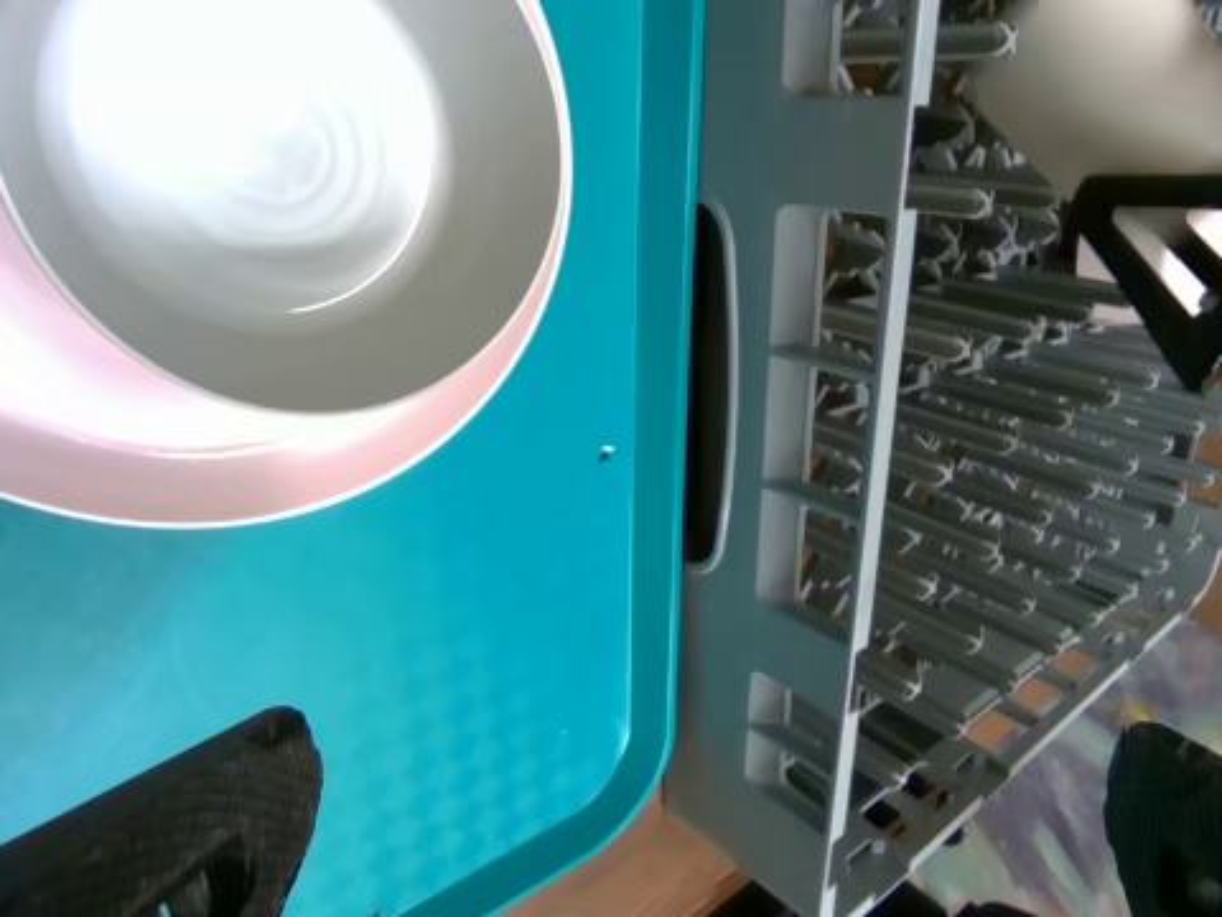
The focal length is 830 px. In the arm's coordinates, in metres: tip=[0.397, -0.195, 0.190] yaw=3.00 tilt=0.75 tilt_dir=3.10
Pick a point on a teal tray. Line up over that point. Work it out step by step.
Teal tray: at (449, 612)
Going straight down, the gripper lands at: (286, 423)
Error right in the image ≈ 0.054 m
Error up in the image ≈ -0.098 m
Image right, in the arm's axes = (cos(yaw), sin(yaw)) = (cos(3.00), sin(3.00)) = (-0.990, 0.141)
Image up, in the arm's axes = (-sin(yaw), cos(yaw)) = (-0.141, -0.990)
Move = error right × image right + error up × image up = 0.054 × (-0.990, 0.141) + (-0.098) × (-0.141, -0.990) = (-0.040, 0.105) m
New position = tip + move = (0.397, -0.195) + (-0.040, 0.105) = (0.357, -0.090) m
Length of the move = √((-0.040)² + 0.105²) = 0.112 m
Lined up to begin with (within 0.02 m)? 0.112 ≥ 0.02, so no
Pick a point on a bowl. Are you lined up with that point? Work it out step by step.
Bowl: at (273, 161)
Going straight down, the gripper lands at: (286, 423)
Error right in the image ≈ 0.019 m
Error up in the image ≈ 0.057 m
Image right, in the arm's axes = (cos(yaw), sin(yaw)) = (cos(3.00), sin(3.00)) = (-0.990, 0.141)
Image up, in the arm's axes = (-sin(yaw), cos(yaw)) = (-0.141, -0.990)
Move = error right × image right + error up × image up = 0.019 × (-0.990, 0.141) + 0.057 × (-0.141, -0.990) = (-0.027, -0.054) m
New position = tip + move = (0.397, -0.195) + (-0.027, -0.054) = (0.370, -0.249) m
Length of the move = √((-0.027)² + (-0.054)²) = 0.060 m
Lined up (within 0.02 m)? 0.060 ≥ 0.02, so no
